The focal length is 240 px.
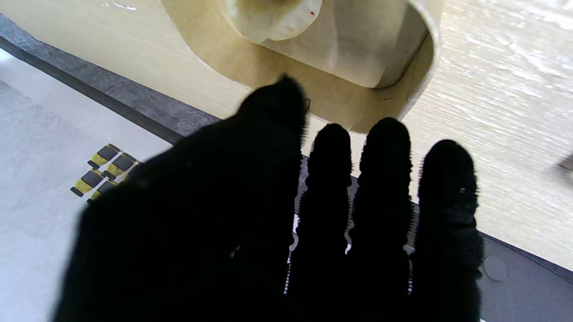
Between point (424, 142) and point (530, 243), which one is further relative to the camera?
point (530, 243)

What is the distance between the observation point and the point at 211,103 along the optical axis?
1.163 ft

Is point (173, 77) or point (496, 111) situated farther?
point (173, 77)

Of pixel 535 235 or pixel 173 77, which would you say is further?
pixel 173 77

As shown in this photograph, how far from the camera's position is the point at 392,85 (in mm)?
166

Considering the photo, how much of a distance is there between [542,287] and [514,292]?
0.045 metres

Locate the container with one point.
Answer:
(416, 58)

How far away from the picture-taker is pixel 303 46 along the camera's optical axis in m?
0.175

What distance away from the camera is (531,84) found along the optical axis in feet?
0.410

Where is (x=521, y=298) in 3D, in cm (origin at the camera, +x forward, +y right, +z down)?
(34.5, 33.1, 19.4)

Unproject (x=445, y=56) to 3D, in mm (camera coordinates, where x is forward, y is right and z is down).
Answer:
(134, 85, -59)

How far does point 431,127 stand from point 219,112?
0.286 m

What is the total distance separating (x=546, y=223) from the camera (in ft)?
0.762

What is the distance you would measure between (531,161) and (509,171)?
0.82 inches

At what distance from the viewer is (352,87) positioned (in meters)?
0.183

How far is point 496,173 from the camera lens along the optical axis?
201 mm

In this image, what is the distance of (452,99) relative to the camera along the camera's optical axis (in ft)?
0.513

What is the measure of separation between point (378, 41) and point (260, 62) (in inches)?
3.69
